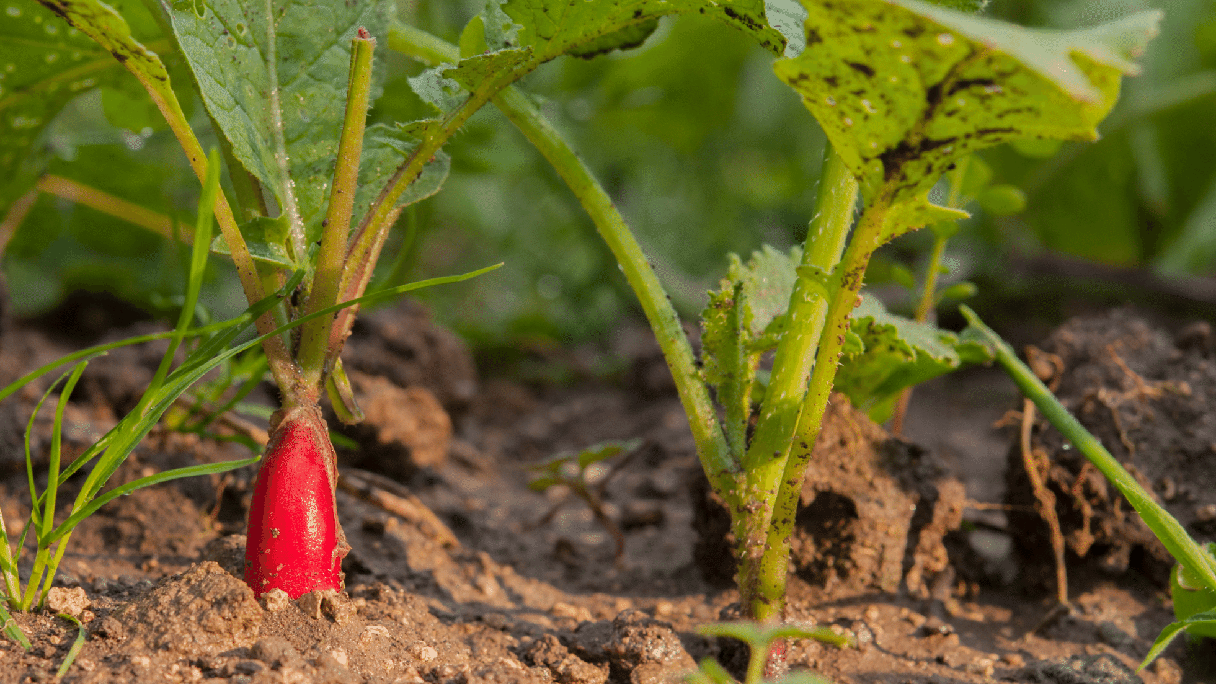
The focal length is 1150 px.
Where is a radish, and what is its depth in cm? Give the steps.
Location: (296, 510)
Endpoints: (292, 598), (301, 405)
Apparent span = sqrt((301 - 292)^2 + (598 - 405)^2) = 193 px
Real span ≈ 3.7 cm
Distance = focal length * real span / apparent span = 1150 * 3.7 / 193 = 22.0 cm
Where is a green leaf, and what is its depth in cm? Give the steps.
Location: (137, 483)
Endpoints: (39, 538), (259, 457)
Apparent span = sqrt((259 - 39)^2 + (538 - 457)^2) = 234 px
Real span ≈ 4.1 cm
Distance = focal length * real span / apparent span = 1150 * 4.1 / 234 = 20.1 cm
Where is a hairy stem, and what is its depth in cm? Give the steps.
Location: (789, 373)
Endpoints: (747, 615), (838, 156)
Apparent span = sqrt((838 - 747)^2 + (615 - 156)^2) = 468 px
Real span ≈ 9.3 cm
Distance = focal length * real span / apparent span = 1150 * 9.3 / 468 = 22.9 cm
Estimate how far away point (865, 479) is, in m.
0.269
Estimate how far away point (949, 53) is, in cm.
17.7
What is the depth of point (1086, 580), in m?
0.291
